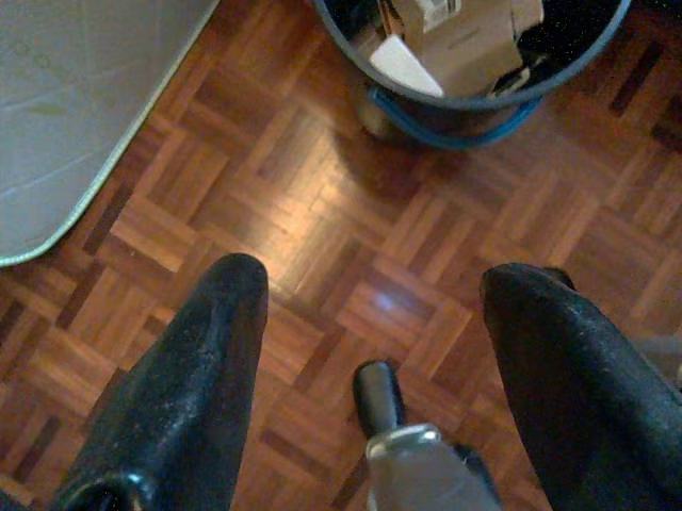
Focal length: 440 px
Q1. Tell me the distance between the camera and the parquet floor near (320,225).
[A] 66 centimeters [B] 137 centimeters [C] 285 centimeters [D] 32 centimeters
A1. A

Q2. what is distance between the point at (370,245) and the parquet floor near (320,225)
[A] 16 centimeters [B] 32 centimeters [C] 8 centimeters [D] 4 centimeters
A2. C

Q3. Estimate the camera's range to the point at (386,232).
[A] 66 centimeters [B] 130 centimeters
A3. A

Q4. Camera-to-point at (469,184) range?
[A] 65 centimeters [B] 113 centimeters
A4. A

